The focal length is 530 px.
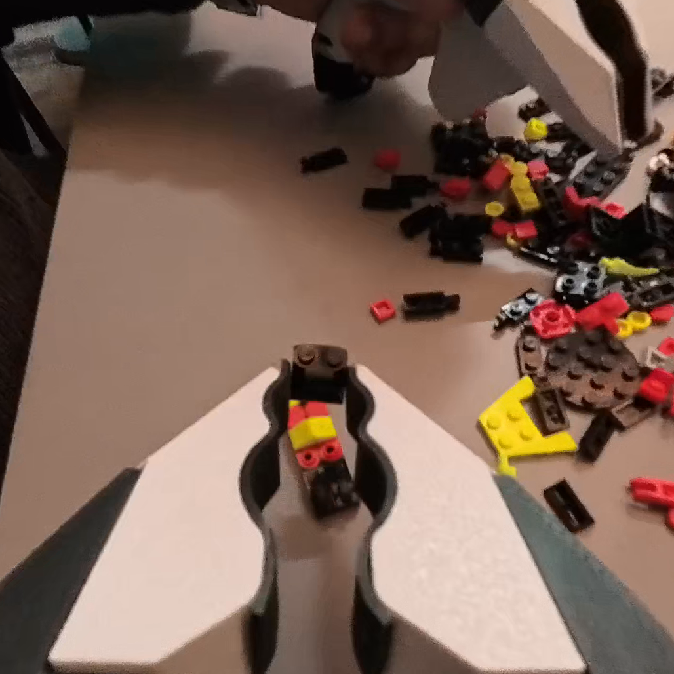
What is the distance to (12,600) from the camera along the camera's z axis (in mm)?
65

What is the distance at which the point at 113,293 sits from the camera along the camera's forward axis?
0.242 metres

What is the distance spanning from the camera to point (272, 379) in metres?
0.121

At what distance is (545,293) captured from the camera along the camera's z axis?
218mm

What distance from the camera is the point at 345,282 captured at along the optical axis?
9.13 inches

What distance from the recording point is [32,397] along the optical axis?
0.701 ft

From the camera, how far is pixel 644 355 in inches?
7.51

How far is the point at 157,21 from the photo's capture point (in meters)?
0.363
